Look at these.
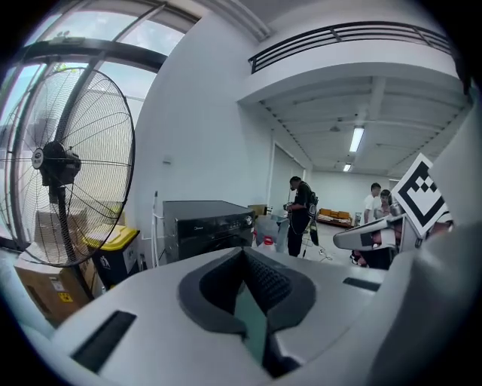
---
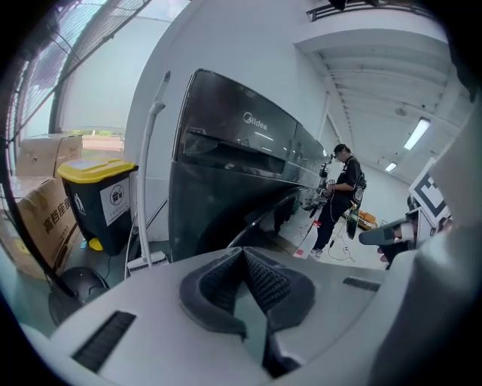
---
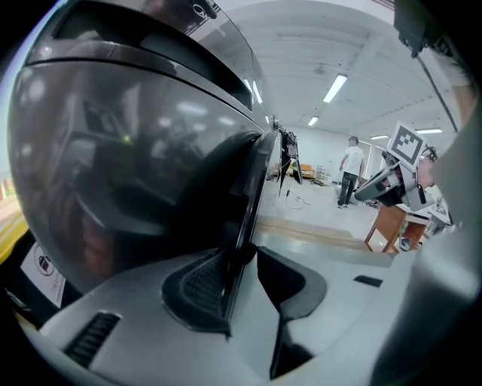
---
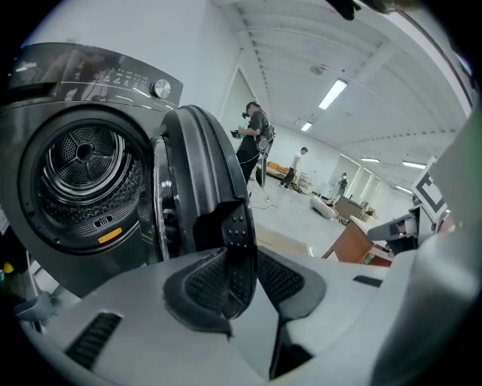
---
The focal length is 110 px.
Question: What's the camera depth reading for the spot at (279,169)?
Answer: 5.57 m.

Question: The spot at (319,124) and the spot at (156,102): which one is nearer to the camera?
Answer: The spot at (156,102).

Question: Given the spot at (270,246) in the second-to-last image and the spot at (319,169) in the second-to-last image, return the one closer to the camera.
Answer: The spot at (270,246) in the second-to-last image.

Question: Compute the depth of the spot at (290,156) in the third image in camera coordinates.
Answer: 1.46 m.

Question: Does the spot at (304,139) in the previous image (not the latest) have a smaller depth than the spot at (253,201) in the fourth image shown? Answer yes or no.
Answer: No.

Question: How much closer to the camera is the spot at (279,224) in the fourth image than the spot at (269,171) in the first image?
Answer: 0.59 m.

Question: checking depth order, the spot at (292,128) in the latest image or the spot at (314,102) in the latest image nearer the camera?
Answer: The spot at (314,102) in the latest image.

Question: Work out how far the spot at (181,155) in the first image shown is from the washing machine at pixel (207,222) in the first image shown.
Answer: 0.88 m.

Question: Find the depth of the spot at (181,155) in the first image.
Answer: 1.08 m.

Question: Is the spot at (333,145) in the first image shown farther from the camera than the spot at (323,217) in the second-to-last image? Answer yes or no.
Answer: Yes.

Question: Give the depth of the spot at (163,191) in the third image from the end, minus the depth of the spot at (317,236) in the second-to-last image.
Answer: -0.44 m.

